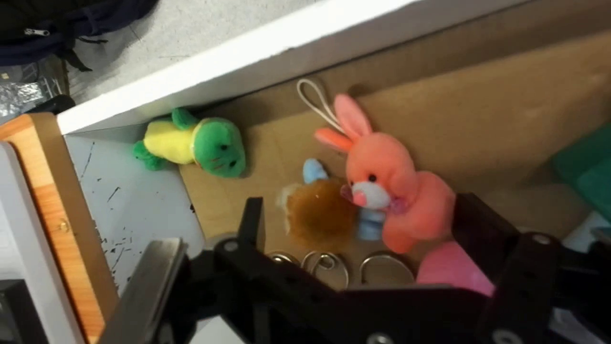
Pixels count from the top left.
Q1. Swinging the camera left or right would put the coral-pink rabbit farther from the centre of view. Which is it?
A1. left

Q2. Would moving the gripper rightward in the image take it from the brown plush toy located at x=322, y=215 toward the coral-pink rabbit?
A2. yes

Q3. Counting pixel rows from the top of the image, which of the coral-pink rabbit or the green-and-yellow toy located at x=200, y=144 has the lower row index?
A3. the green-and-yellow toy

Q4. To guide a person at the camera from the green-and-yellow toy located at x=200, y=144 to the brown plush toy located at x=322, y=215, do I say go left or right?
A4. right

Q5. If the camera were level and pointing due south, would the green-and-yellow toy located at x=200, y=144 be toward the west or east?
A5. east

